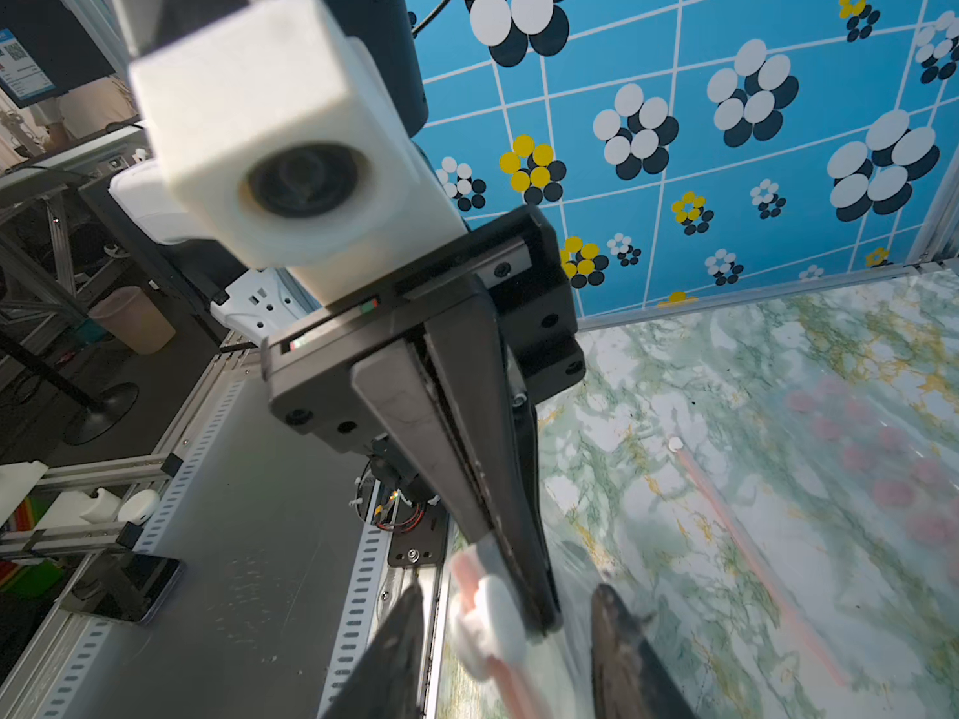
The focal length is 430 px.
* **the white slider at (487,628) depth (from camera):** 8.9 centimetres
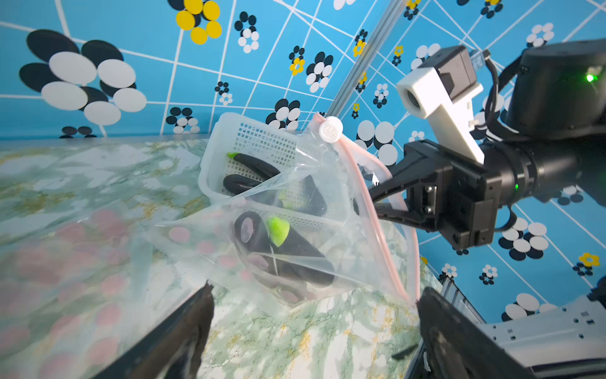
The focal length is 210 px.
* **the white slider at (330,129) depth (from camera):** 15.1 centimetres
